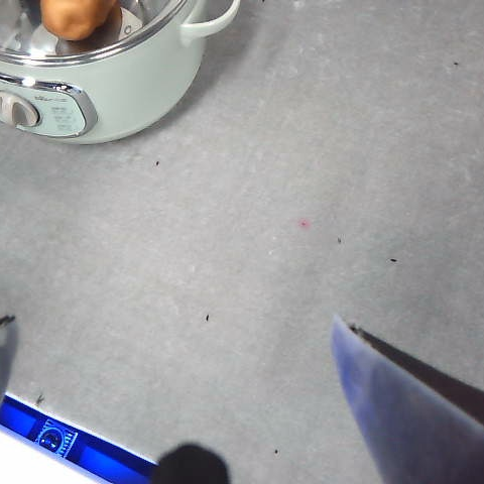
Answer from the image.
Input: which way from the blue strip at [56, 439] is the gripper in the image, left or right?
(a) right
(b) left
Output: a
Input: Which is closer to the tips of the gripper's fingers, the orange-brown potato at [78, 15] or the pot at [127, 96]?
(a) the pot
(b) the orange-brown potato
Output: a
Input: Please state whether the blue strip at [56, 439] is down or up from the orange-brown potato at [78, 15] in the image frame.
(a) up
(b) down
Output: b
